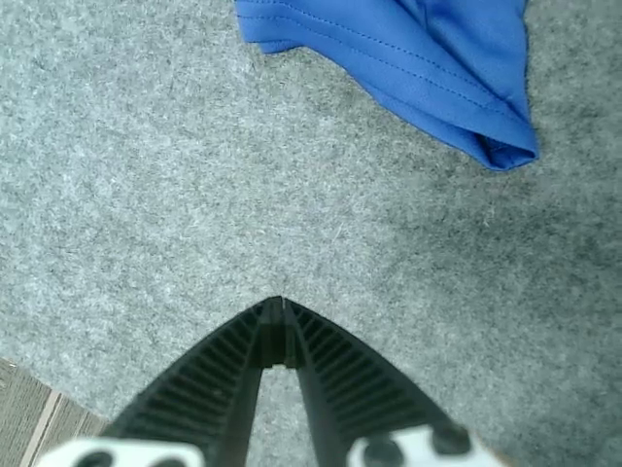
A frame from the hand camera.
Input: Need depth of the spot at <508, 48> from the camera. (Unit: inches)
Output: Approximately 7.1 inches.
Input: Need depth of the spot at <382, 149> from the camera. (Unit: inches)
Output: Approximately 8.0 inches.
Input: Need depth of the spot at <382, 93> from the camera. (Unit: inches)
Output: Approximately 7.3 inches.
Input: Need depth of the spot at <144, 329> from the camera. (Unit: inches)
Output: Approximately 9.2 inches.
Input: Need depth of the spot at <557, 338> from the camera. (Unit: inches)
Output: Approximately 7.6 inches.
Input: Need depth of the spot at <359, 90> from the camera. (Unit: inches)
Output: Approximately 8.0 inches.
